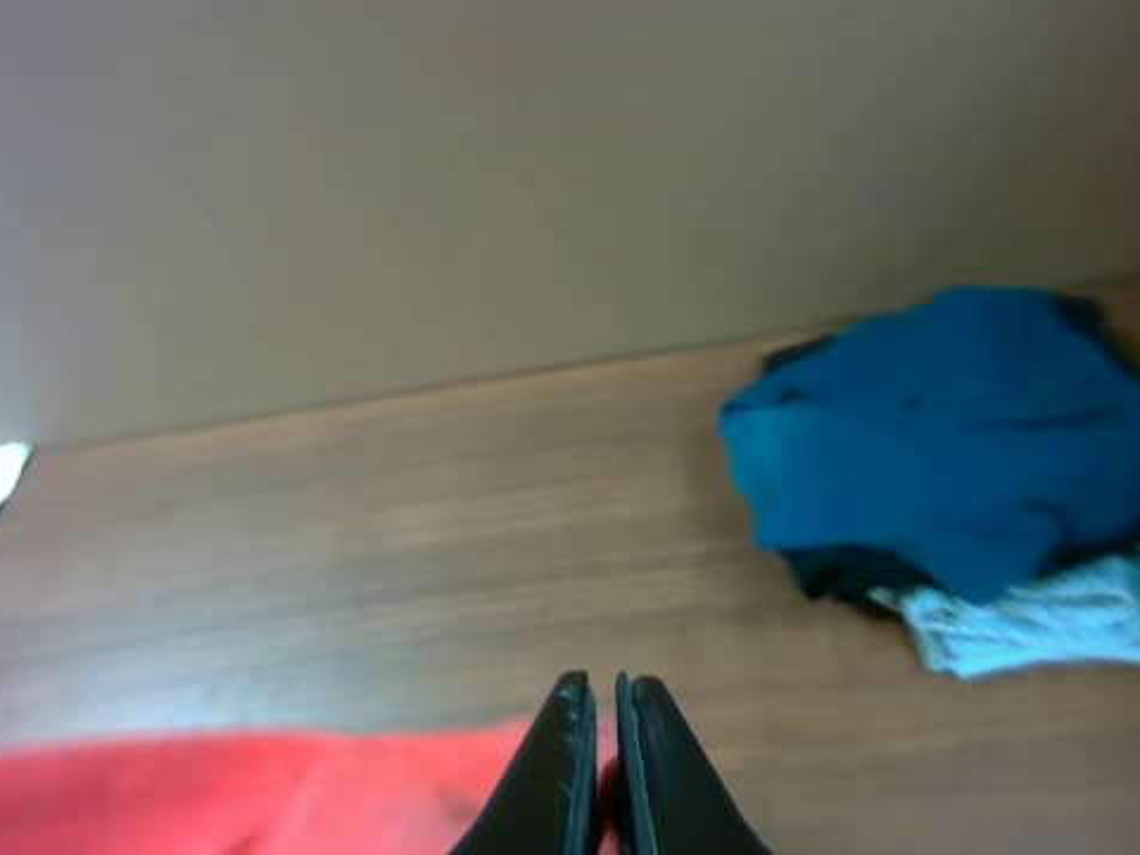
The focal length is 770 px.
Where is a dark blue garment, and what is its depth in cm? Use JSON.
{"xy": [958, 442], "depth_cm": 50.6}
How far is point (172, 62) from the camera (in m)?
0.483
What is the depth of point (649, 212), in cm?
60.8
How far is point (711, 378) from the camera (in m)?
0.713
